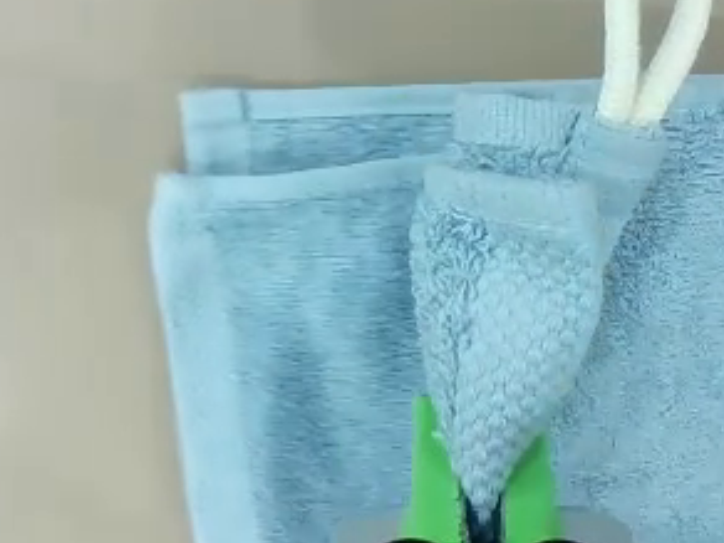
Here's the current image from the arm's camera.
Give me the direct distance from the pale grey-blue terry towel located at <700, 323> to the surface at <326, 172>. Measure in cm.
Approximately 10.2 cm.
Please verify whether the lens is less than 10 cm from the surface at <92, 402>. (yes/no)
no
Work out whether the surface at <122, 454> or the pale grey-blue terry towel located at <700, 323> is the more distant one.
It's the surface at <122, 454>.
